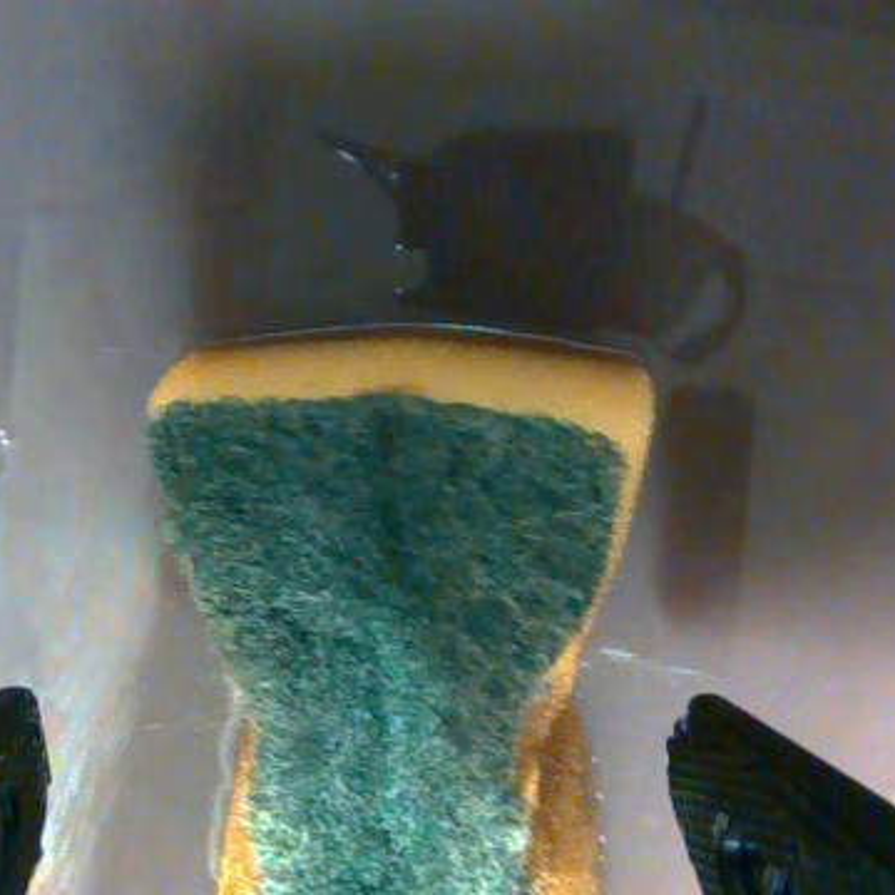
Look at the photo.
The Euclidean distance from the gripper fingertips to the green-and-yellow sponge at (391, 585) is 2 cm.
